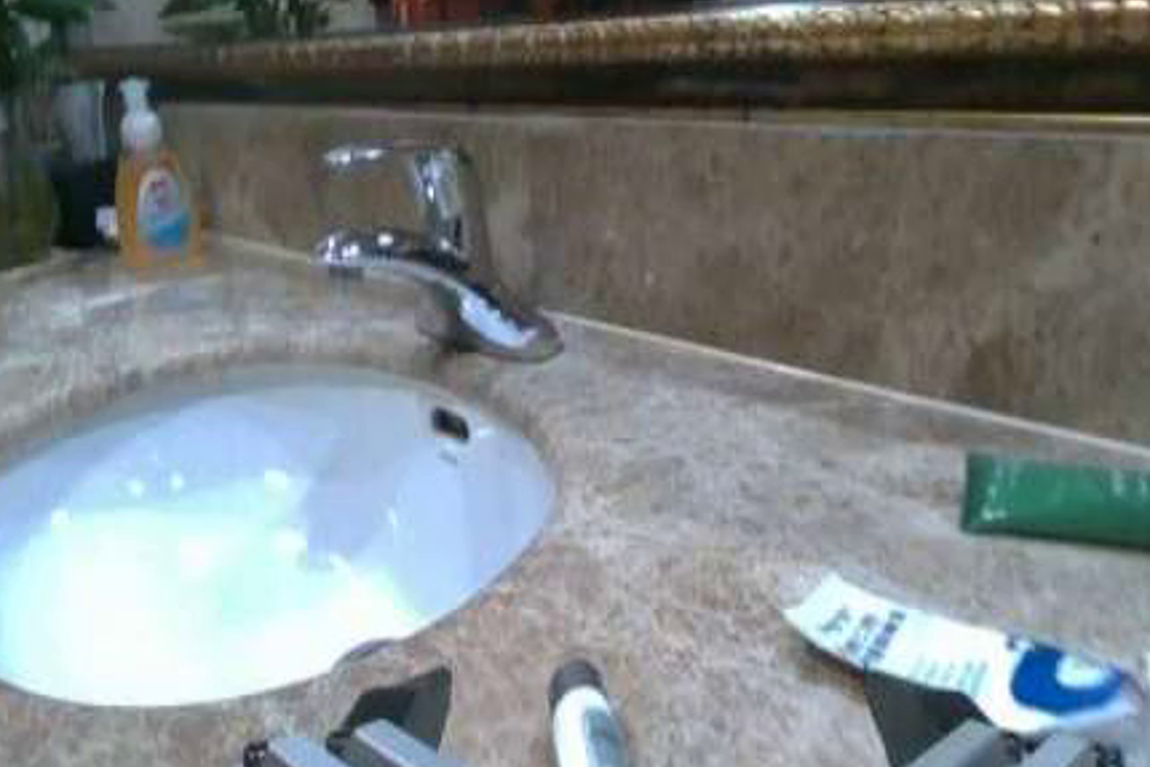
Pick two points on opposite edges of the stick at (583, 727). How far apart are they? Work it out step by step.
Actual size ≈ 2.2 cm
Edge pixels: (553, 734), (619, 721)
Size in pixels = √((619 - 553)² + (734 - 721)²) = 67 px
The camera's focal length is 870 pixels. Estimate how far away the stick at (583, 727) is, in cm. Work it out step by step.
Depth = focal length · actual size / size in pixels = 870 · 2.2 / 67 = 28.6 cm
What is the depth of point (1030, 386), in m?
0.49
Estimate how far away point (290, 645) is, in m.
0.42
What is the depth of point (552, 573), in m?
0.41
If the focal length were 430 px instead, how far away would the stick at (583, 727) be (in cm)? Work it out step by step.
Depth = focal length · actual size / size in pixels = 430 · 2.2 / 67 = 14.1 cm
